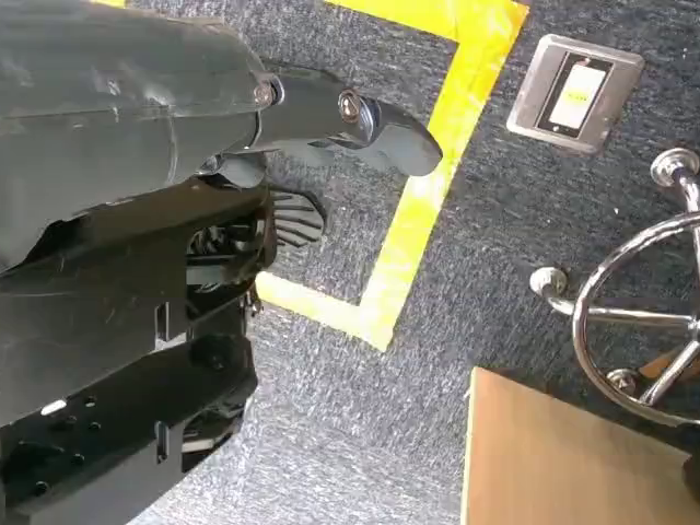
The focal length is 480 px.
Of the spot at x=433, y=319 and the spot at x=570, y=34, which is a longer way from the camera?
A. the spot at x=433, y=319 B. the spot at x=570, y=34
A

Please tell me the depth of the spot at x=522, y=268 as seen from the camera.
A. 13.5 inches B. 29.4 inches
B

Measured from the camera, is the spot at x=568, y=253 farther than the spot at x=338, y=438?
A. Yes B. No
B

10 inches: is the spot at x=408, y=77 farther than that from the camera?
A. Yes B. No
A

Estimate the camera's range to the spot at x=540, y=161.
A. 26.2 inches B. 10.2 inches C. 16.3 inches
A

